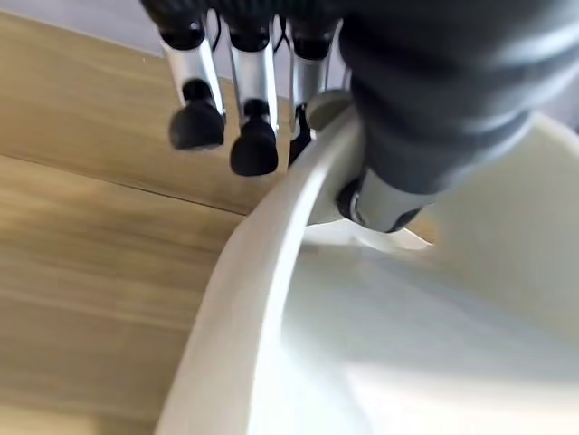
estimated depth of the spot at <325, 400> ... 4.8 in
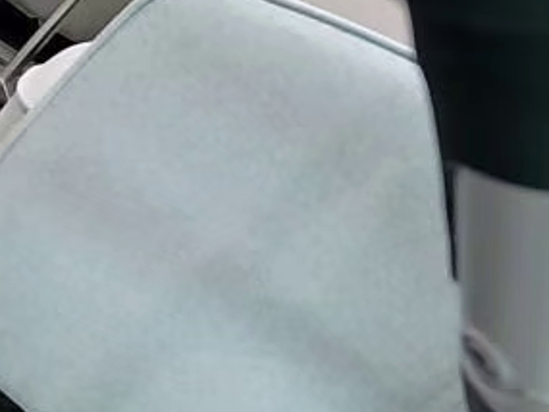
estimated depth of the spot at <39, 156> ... 16.7 in
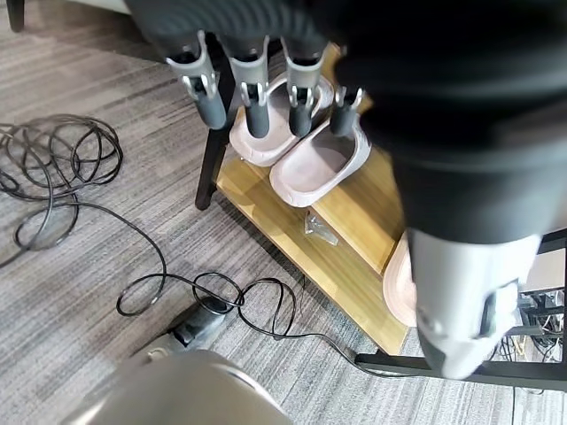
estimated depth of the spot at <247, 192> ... 24.5 in
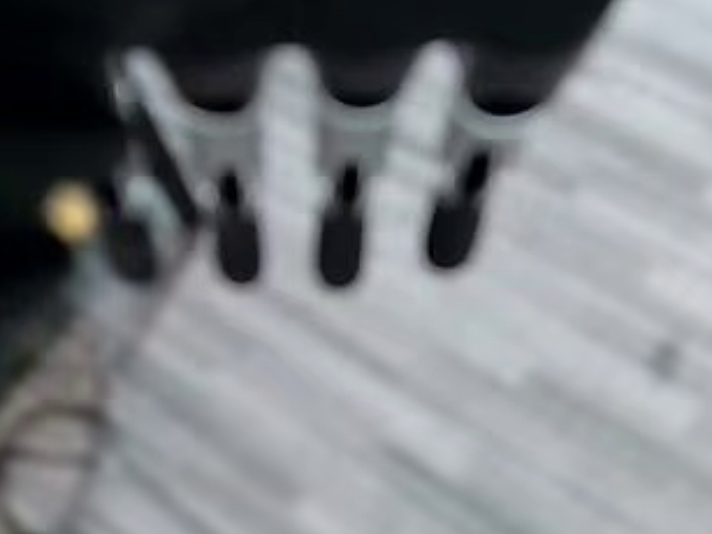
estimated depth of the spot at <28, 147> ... 2.9 in
